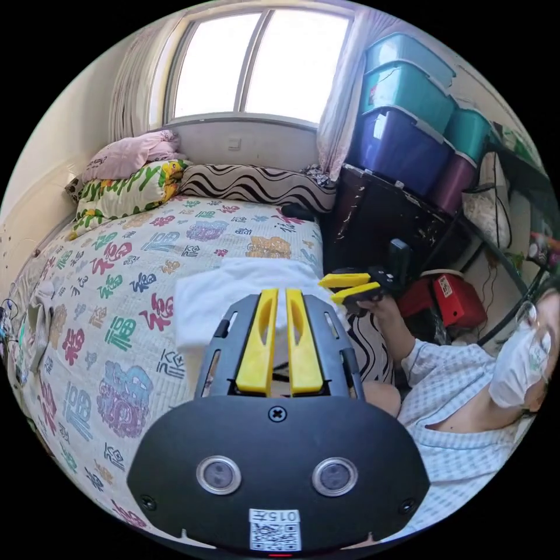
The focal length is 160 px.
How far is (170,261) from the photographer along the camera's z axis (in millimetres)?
550

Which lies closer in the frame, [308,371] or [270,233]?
[308,371]

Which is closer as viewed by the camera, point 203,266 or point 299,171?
point 203,266

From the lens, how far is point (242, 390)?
0.196 ft

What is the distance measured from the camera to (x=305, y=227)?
902 millimetres

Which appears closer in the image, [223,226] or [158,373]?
[158,373]

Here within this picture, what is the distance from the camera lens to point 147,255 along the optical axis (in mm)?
545

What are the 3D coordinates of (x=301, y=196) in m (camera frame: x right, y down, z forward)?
(0.133, -0.587, 1.000)

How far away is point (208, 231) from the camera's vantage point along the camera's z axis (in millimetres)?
724

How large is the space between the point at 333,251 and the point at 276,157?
938mm

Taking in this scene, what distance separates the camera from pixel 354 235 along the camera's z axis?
0.820m

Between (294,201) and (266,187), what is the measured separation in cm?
21.3

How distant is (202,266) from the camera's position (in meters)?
0.562

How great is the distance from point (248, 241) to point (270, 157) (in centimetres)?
95.1

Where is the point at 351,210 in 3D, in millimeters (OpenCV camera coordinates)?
(355, -381, 745)

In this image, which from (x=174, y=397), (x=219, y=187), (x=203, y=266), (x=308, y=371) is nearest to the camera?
(x=308, y=371)

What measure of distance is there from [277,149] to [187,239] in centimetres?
106.1

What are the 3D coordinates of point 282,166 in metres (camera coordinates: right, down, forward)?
(0.005, -0.983, 1.157)

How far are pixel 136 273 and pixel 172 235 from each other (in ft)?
0.893

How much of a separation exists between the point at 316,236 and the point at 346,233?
0.542ft

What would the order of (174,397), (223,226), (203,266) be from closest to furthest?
(174,397) < (203,266) < (223,226)

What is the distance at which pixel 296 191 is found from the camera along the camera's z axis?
0.985 meters

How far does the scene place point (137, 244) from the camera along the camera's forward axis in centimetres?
58.0
